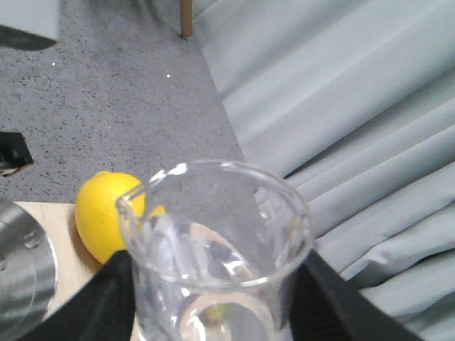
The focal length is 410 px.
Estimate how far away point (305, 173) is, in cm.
64.9
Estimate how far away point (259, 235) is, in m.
0.124
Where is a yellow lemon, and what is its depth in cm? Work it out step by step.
Location: (95, 211)
Opposite edges: (93, 256), (112, 173)
Apparent size = √((112 - 93)² + (256 - 173)²) = 85 px
True size ≈ 6.7 cm
Distance = focal length · true size / apparent size = 410 · 6.7 / 85 = 32.3 cm
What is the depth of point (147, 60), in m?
0.618
